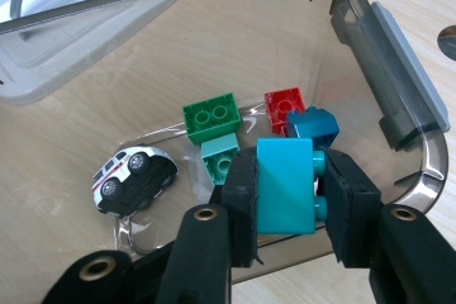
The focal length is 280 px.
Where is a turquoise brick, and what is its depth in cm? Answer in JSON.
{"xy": [285, 186], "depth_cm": 9.2}
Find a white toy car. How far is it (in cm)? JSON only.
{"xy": [129, 175], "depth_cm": 20.8}
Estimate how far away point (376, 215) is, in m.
0.073
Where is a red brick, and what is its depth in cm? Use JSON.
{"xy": [285, 107], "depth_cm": 24.2}
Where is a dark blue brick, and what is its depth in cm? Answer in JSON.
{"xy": [313, 124], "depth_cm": 20.3}
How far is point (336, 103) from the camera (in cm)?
19.7
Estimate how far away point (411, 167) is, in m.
0.118
